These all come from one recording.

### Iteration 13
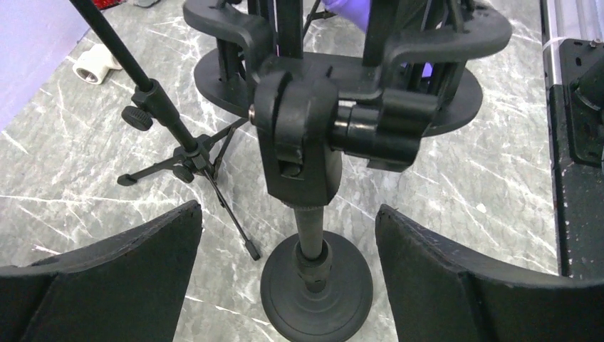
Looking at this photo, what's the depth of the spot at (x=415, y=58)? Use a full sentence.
The spot at (x=415, y=58) lies at roughly 7.5 centimeters from the camera.
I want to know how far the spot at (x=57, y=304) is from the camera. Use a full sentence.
Relative to the camera, the spot at (x=57, y=304) sits at a depth of 6.1 centimeters.

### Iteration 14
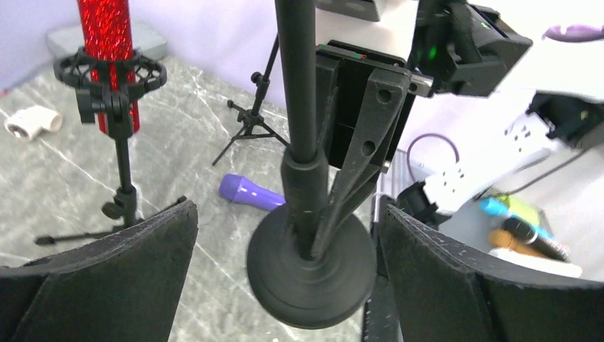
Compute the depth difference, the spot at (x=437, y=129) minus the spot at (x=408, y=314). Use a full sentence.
From the camera, the spot at (x=437, y=129) is more distant than the spot at (x=408, y=314) by 67.0 centimeters.
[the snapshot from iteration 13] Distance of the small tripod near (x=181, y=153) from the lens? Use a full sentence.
The camera is separated from the small tripod near (x=181, y=153) by 31.2 centimeters.

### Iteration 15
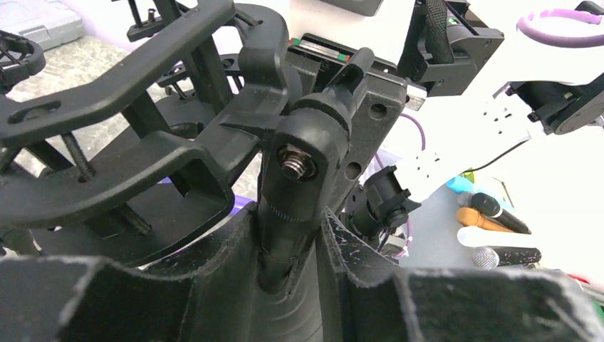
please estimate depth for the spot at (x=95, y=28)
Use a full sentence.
The z-distance from the camera to the spot at (x=95, y=28) is 64.7 centimeters.
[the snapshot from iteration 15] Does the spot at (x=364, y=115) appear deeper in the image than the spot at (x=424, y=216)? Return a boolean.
False

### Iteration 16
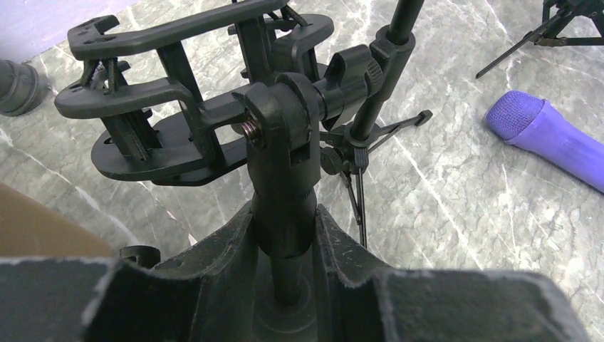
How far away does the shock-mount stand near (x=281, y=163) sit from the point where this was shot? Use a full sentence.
The image puts the shock-mount stand near (x=281, y=163) at a depth of 9.3 centimeters.
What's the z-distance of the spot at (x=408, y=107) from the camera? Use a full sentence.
The camera sees the spot at (x=408, y=107) at a depth of 32.9 centimeters.
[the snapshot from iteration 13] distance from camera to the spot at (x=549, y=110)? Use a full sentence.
The camera sees the spot at (x=549, y=110) at a depth of 39.3 centimeters.
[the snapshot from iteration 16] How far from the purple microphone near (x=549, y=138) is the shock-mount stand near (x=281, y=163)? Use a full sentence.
The distance of the shock-mount stand near (x=281, y=163) from the purple microphone near (x=549, y=138) is about 30.1 centimeters.
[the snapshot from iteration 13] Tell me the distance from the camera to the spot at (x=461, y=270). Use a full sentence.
From where the picture was taken, the spot at (x=461, y=270) is about 7.3 centimeters away.
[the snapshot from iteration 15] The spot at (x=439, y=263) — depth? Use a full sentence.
The estimated depth of the spot at (x=439, y=263) from the camera is 62.9 centimeters.
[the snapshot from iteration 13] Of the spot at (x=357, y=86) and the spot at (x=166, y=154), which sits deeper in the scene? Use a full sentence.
Between the spot at (x=166, y=154) and the spot at (x=357, y=86), the one that lies farther from the camera is the spot at (x=166, y=154).
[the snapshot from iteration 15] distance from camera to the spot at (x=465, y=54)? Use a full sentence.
Along the camera's viewing axis, the spot at (x=465, y=54) is 23.3 centimeters out.
